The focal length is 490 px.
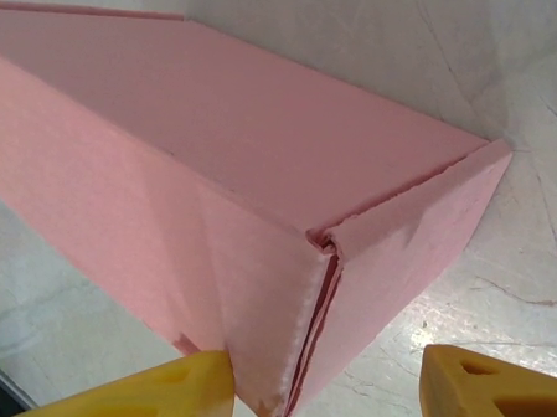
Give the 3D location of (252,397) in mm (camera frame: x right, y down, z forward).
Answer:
(-5, 37, 96)

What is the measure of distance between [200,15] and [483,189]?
14.7cm

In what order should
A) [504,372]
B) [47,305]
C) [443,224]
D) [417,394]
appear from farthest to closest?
[47,305] > [417,394] > [443,224] > [504,372]

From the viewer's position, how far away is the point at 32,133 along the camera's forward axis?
121 mm

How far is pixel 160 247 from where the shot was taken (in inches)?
3.96

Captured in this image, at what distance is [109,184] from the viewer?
0.10 metres

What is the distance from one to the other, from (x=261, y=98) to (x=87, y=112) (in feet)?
0.16

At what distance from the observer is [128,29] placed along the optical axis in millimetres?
172

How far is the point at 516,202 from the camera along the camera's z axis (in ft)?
0.49

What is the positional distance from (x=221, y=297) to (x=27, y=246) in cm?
31.5

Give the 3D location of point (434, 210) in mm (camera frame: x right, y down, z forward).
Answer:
(34, 0, 103)

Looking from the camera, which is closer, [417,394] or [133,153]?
[133,153]

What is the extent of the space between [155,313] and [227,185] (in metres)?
0.04

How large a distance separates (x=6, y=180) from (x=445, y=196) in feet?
0.39

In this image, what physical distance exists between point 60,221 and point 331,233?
0.08 m

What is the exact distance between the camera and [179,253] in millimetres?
97

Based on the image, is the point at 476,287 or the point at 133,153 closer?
the point at 133,153

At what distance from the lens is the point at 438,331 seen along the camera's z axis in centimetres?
17.7

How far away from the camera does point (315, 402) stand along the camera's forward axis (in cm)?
22.3

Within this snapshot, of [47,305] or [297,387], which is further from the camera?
[47,305]

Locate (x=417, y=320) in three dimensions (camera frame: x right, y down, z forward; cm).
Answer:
(5.3, 4.2, 18.2)

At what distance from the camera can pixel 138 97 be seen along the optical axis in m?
0.12

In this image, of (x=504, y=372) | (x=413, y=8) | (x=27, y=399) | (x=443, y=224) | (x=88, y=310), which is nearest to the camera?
(x=504, y=372)
